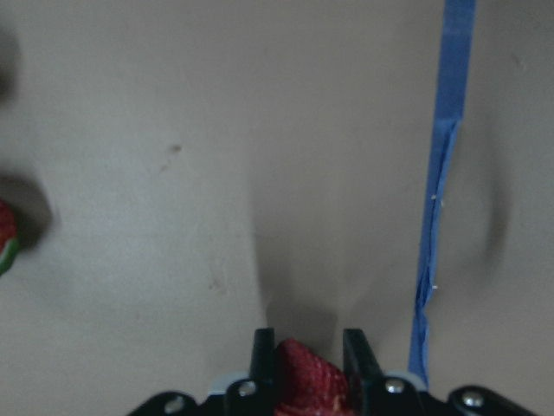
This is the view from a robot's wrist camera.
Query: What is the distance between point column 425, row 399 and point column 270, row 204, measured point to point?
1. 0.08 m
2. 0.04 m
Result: 1
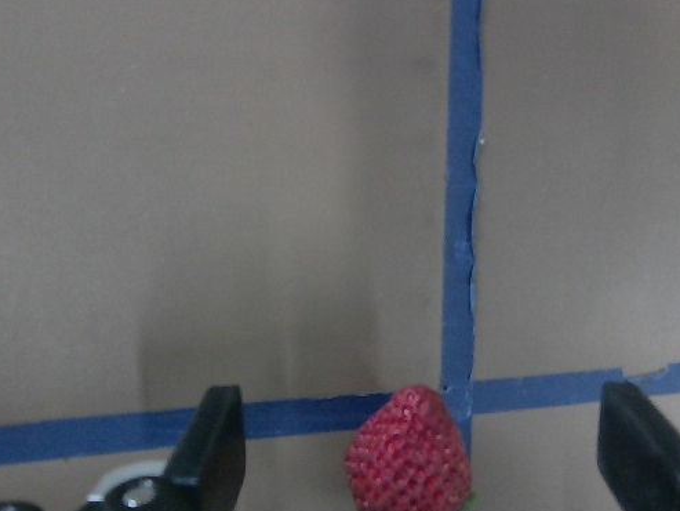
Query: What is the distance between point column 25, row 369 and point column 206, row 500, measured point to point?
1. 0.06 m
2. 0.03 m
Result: 1
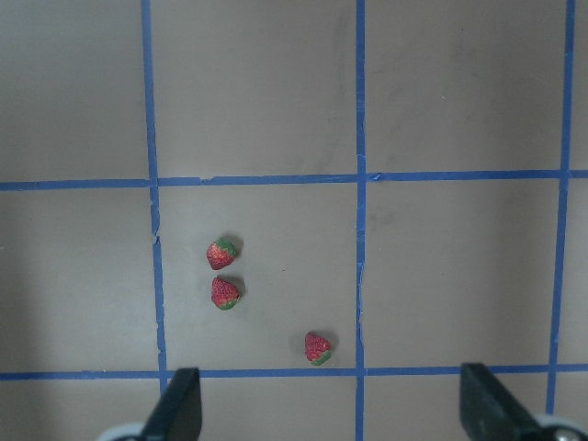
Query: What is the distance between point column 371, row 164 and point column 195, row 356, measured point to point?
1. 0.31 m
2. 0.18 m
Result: 1
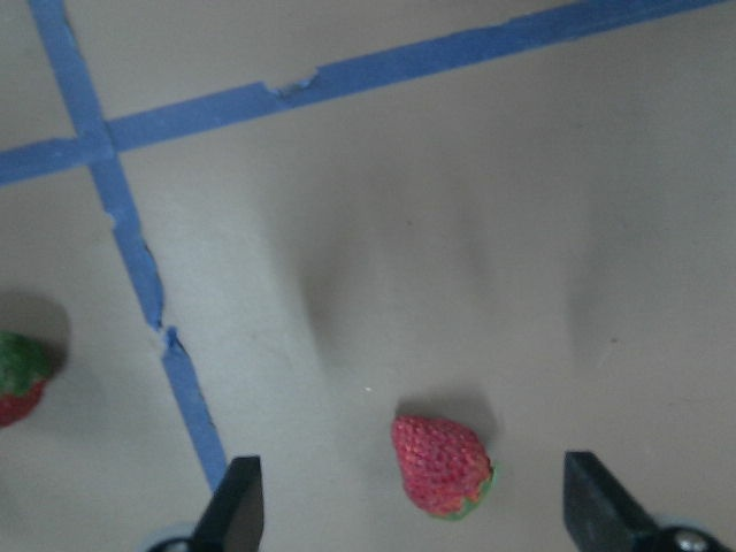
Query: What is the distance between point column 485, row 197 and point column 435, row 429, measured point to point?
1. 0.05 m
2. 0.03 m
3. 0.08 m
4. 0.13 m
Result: 3
